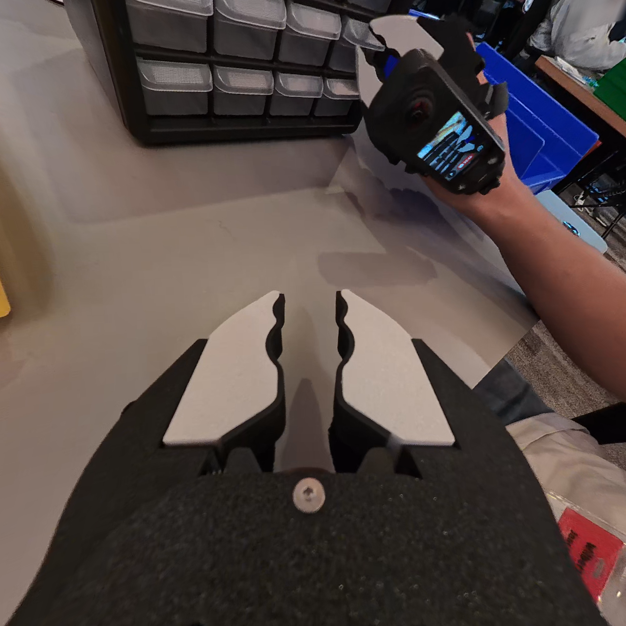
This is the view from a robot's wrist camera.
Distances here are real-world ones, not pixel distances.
spatial distance point (138, 393) to point (525, 0):
400 cm
depth reading for point (138, 393):
15 cm
point (600, 326) z-depth:
25 cm
point (525, 0) distance from lens:
228 cm
distance camera to point (147, 180):
21 cm
depth at point (142, 209):
20 cm
point (337, 77) depth estimate:
28 cm
